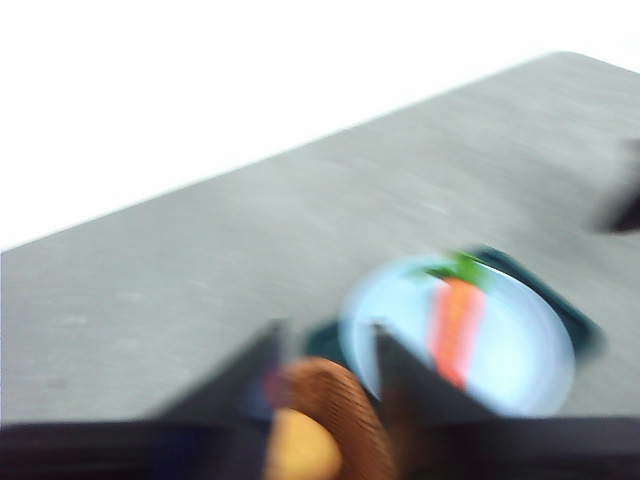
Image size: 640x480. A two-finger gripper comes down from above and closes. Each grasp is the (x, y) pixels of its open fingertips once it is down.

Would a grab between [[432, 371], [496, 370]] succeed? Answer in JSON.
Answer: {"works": false, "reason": "slips"}

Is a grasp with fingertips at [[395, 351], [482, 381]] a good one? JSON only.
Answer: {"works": false, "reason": "slips"}

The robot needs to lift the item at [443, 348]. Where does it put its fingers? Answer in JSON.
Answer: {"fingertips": [[429, 301], [486, 319]]}

